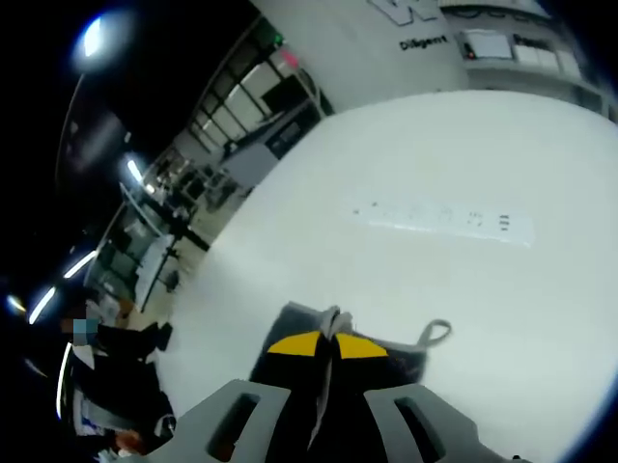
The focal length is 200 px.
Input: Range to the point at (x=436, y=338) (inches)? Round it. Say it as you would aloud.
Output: Six inches
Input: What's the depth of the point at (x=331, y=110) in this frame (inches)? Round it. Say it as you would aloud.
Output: Ninety-two inches
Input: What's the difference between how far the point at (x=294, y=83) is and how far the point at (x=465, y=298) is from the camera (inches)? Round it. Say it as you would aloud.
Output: Eighty-seven inches
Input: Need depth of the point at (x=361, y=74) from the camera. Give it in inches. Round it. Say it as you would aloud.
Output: Seventy inches
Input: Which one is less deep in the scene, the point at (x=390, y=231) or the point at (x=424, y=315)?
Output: The point at (x=424, y=315)
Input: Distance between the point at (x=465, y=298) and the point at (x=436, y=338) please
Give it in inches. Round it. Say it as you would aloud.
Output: Two inches
